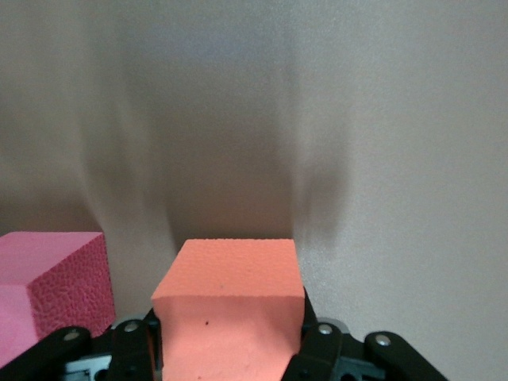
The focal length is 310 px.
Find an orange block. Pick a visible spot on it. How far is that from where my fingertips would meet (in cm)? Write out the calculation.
Where the fingertips would meet: pixel (237, 310), depth ≈ 16.4 cm
Orange block: pixel (228, 301), depth ≈ 11.2 cm
Forward = object depth − fingertip depth = 11.2 − 16.4 = -5.2 cm
Right of the fingertips ≈ 0.0 cm
Down from the fingertips ≈ -2.3 cm
Distance = √(forward² + right² + down²) = √((-5.2)² + 0.0² + (-2.3)²) = 5.7 cm
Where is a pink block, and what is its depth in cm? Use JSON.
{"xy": [55, 283], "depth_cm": 14.3}
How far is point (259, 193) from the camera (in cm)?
17.2
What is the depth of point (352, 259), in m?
0.177
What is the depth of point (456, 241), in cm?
17.0
